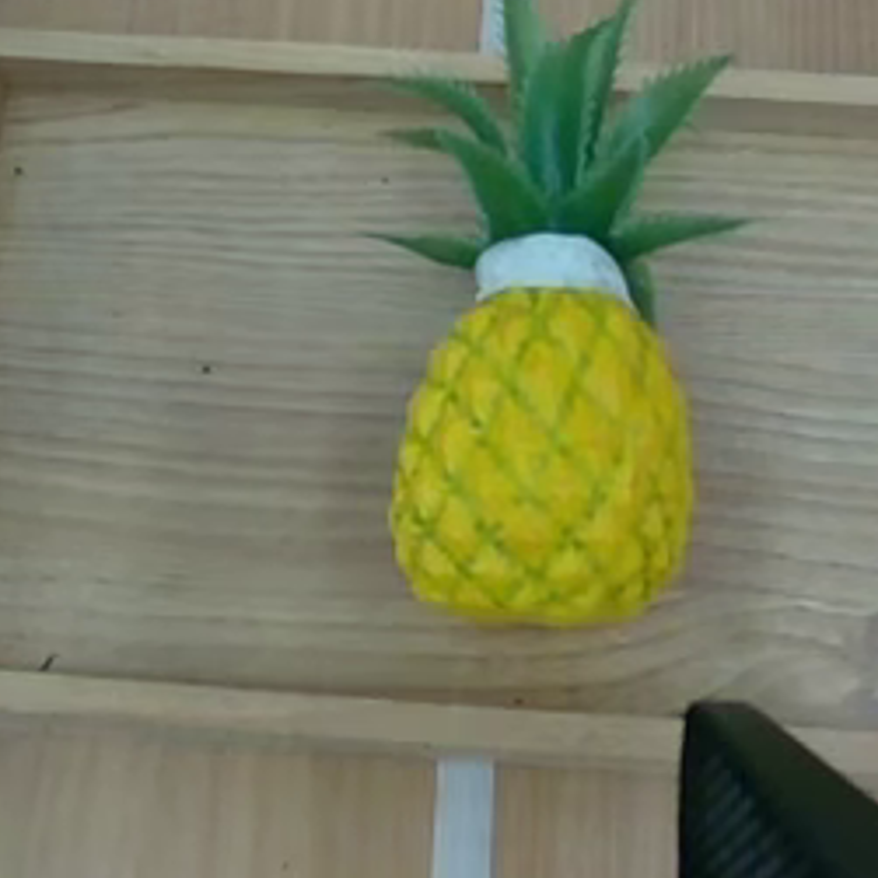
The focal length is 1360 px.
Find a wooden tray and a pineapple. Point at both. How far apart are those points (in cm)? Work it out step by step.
Wooden tray: at (155, 351), depth ~ 31.1 cm
Pineapple: at (543, 480), depth ~ 23.9 cm
Gap in the image plane ~ 8.8 cm
Depth gap = 31.1 - 23.9 = 7.2 cm
Straight-line distance = sqrt(gap in the image plane**2 + depth gap**2) = sqrt(8.8**2 + 7.2**2) = 11.4 cm
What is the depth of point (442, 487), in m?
0.246
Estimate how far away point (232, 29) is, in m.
0.352
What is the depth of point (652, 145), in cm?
27.6
